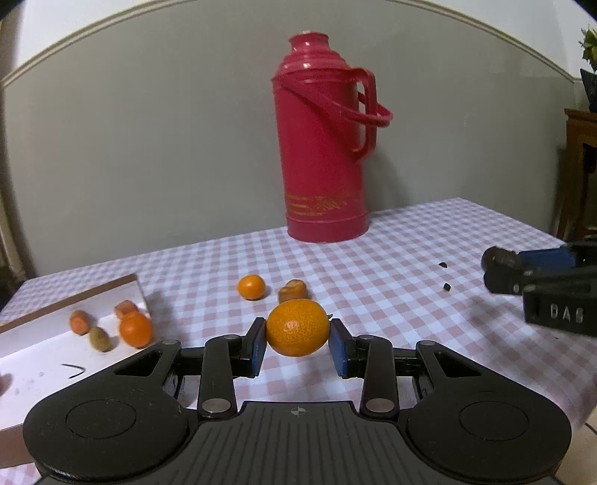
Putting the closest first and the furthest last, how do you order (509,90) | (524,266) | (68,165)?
(524,266)
(68,165)
(509,90)

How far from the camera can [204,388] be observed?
6.8 cm

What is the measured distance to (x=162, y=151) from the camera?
490 millimetres

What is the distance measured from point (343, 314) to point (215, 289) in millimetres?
177

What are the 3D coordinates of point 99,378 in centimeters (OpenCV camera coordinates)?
(-5.9, 3.6, 6.1)

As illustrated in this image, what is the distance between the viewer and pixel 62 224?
48.4cm

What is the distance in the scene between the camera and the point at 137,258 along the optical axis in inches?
19.64

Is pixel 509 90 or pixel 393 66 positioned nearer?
pixel 393 66

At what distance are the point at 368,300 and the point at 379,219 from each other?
287mm

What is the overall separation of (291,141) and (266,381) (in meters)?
0.36

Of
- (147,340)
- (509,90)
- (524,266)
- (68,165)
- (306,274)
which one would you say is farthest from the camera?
(509,90)

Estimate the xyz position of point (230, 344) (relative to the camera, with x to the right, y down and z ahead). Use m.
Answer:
(-0.027, 0.034, 0.102)

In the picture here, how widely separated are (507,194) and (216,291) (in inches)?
35.61

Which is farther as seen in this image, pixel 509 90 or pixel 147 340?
pixel 509 90

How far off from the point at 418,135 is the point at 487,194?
32.3 centimetres

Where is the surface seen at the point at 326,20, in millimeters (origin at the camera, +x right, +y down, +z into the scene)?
(60, -513, 442)

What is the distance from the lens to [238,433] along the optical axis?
52mm

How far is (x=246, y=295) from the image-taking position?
0.33 m

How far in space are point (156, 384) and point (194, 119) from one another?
54.4 cm

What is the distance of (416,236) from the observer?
0.46 metres

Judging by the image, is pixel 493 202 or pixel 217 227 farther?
pixel 493 202

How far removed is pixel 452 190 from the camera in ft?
2.17

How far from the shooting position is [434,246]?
0.41 meters
